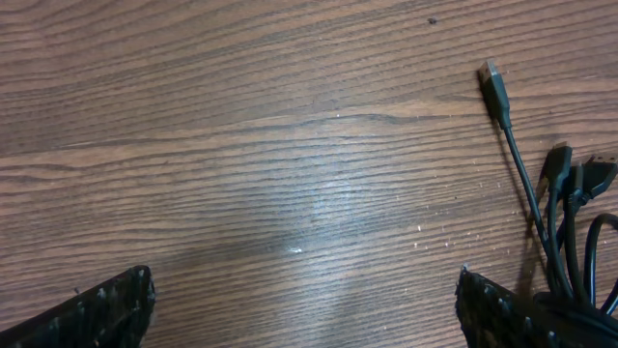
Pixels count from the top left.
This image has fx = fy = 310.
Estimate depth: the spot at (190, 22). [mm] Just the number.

211

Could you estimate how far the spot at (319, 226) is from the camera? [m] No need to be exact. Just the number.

0.19

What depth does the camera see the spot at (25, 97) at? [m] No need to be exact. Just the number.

0.19

